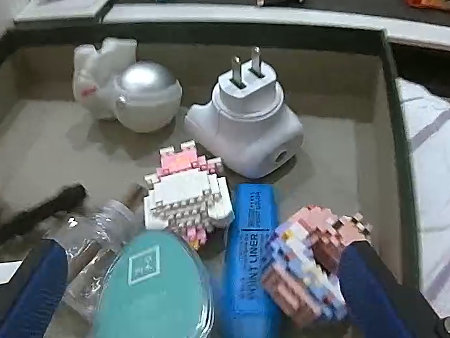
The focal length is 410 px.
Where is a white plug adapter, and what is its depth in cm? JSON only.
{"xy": [248, 117], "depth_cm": 20.1}
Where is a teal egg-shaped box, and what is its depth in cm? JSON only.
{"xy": [152, 304], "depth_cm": 14.2}
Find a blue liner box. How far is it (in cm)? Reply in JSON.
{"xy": [250, 274], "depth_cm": 17.3}
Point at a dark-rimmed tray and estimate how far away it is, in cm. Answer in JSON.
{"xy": [396, 149], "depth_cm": 17.7}
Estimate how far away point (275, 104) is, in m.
0.204
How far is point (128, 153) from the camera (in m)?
0.253
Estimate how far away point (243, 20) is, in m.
0.246
